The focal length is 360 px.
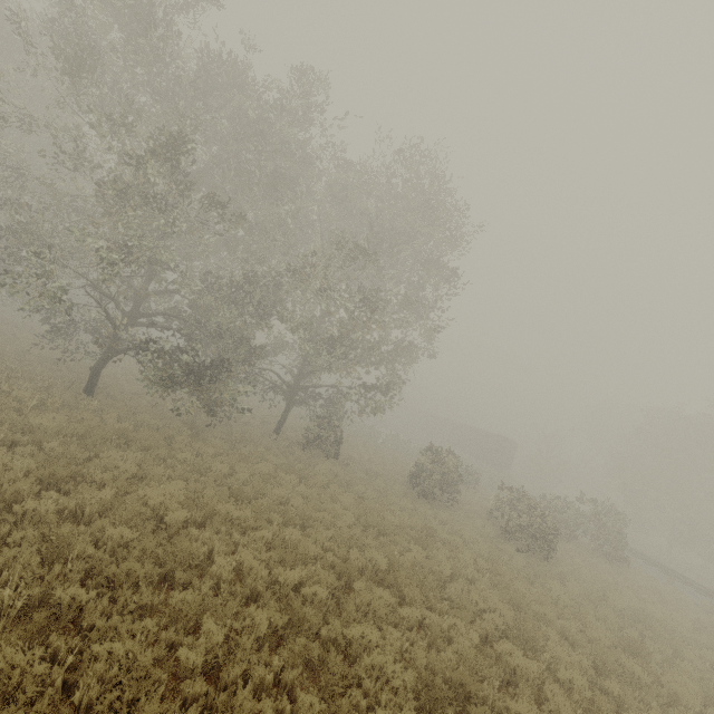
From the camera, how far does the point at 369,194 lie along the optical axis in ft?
58.4

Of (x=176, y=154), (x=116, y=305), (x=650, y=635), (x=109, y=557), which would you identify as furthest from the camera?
(x=116, y=305)

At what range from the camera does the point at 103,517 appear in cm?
716

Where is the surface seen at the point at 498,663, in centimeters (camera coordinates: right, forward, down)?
(301, 762, 654)

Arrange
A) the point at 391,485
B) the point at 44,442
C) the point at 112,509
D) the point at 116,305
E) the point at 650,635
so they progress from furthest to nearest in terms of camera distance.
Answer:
the point at 391,485
the point at 116,305
the point at 650,635
the point at 44,442
the point at 112,509

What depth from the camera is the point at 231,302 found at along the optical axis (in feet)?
49.8

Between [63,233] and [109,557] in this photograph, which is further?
[63,233]

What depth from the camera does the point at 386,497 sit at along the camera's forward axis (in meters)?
15.5

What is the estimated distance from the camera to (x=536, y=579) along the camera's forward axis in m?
13.2

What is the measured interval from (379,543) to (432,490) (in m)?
8.98

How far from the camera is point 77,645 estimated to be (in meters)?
4.69

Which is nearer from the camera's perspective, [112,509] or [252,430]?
[112,509]

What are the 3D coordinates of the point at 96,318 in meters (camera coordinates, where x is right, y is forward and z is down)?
(-13.27, 18.19, -1.96)

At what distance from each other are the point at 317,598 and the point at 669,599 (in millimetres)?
19728

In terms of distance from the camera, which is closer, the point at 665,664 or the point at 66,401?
the point at 665,664

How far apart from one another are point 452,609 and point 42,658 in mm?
7720

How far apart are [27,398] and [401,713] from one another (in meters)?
13.6

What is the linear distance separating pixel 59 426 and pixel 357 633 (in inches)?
405

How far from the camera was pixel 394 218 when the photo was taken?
17766 millimetres

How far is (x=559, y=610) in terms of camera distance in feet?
36.2

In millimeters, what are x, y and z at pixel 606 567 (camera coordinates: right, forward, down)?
(12888, 18453, 10870)
